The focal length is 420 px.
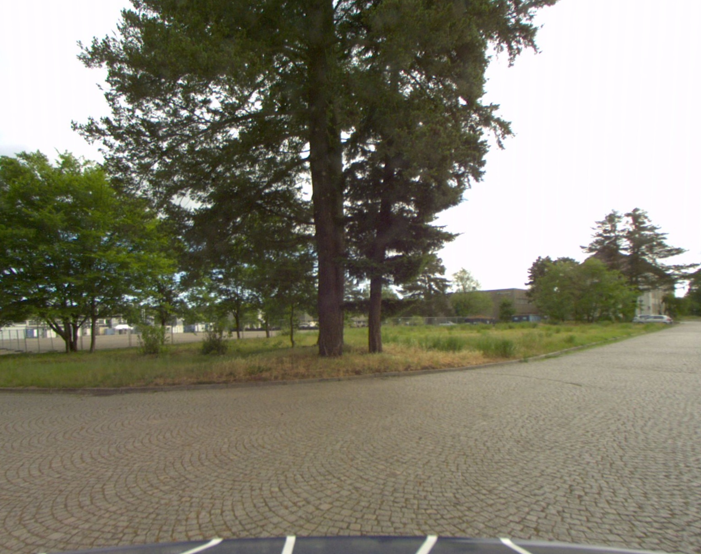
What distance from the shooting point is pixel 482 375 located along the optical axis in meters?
13.8

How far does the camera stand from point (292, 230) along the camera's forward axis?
65.6ft

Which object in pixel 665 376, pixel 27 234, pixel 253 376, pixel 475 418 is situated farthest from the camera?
pixel 27 234

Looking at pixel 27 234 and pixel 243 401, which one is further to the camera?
pixel 27 234

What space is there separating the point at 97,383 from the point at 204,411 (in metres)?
5.45

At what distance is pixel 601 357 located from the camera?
62.9 feet

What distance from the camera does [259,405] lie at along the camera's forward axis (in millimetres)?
8772

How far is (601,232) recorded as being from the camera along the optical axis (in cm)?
8369

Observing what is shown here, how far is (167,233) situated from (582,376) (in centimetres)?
1367

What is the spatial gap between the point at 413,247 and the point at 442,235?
984mm

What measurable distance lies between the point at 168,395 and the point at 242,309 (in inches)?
1076

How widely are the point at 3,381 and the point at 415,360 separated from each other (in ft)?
44.5

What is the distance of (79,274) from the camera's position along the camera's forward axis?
22.7m

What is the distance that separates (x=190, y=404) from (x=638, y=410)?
8870mm

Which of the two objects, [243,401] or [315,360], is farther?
[315,360]

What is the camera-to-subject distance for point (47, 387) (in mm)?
10643

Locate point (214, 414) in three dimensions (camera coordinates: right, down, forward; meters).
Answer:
(-2.74, 2.73, 7.78)

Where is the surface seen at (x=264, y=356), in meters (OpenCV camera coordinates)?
(-3.66, 3.28, 16.58)

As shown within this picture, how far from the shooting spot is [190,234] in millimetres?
13086

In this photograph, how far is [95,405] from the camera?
901 cm

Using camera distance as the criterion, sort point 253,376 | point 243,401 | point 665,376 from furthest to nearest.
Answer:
point 665,376, point 253,376, point 243,401

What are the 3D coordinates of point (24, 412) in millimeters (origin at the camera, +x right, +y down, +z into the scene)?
(-7120, 2901, 7883)

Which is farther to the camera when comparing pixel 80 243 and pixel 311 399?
pixel 80 243
